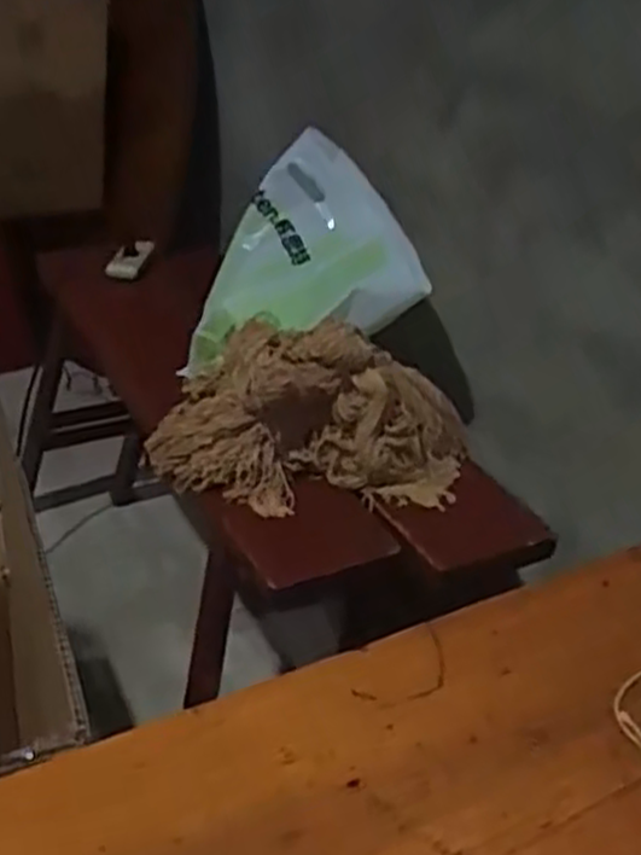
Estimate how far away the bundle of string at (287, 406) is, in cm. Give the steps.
Edge pixels: (145, 446), (467, 446)
Actual span ≈ 37.1 cm
Apparent span = 467 - 145 = 322 px
Focal length ≈ 920 px
Distance = focal length × actual span / apparent span = 920 × 37.1 / 322 = 106.0 cm
